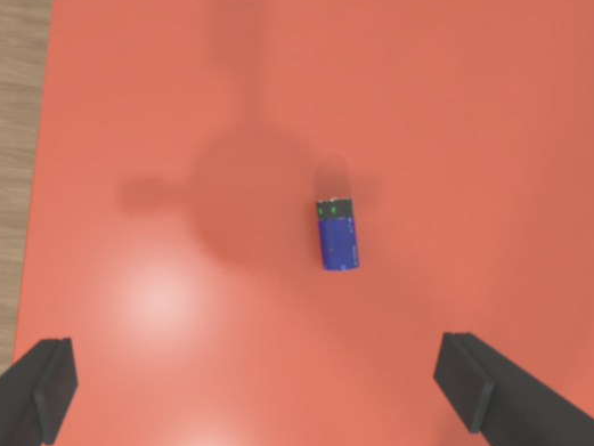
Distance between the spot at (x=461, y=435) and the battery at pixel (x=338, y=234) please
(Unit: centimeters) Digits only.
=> 19.7
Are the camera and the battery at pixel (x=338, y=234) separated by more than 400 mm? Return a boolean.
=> False
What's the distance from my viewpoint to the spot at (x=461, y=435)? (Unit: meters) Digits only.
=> 0.352
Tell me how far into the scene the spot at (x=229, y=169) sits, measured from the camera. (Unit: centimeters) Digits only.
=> 29.6
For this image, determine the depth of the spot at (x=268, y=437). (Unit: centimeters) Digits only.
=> 31.1
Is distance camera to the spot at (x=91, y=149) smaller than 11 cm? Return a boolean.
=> False
